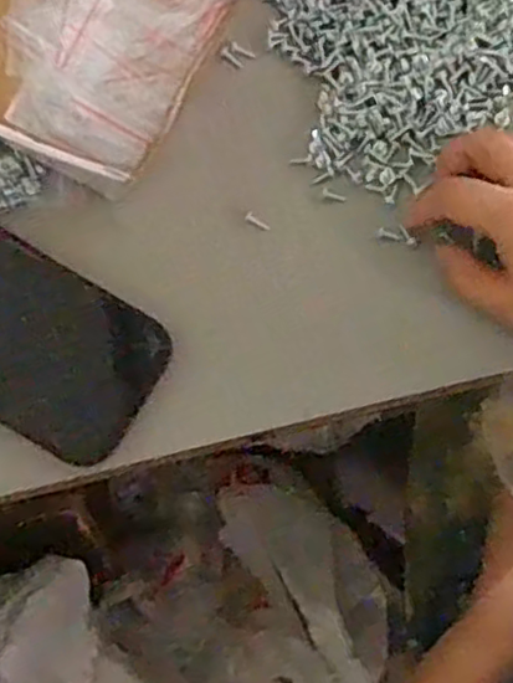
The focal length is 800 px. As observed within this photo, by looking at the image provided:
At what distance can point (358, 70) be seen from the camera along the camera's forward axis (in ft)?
1.395

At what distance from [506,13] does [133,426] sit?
0.298 metres

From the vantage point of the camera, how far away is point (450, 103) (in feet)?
1.388

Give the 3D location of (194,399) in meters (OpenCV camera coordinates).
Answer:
(-0.030, 0.028, 0.419)

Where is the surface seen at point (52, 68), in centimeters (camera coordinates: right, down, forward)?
(-10.9, -14.9, 43.3)

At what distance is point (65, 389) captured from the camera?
1.408ft

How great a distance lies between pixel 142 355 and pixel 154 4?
0.644ft

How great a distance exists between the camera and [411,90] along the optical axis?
1.385ft

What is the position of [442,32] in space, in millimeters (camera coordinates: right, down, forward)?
(102, -171, 416)

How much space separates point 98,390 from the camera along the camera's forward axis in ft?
1.394

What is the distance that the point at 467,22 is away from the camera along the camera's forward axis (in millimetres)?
412

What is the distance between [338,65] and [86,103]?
0.456 ft

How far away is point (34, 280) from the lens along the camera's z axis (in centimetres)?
44.1

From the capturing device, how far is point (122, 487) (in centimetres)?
80.4

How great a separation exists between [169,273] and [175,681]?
486mm

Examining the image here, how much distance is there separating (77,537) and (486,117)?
21.55 inches

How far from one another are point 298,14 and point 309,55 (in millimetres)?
26

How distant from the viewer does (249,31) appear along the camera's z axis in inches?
17.68
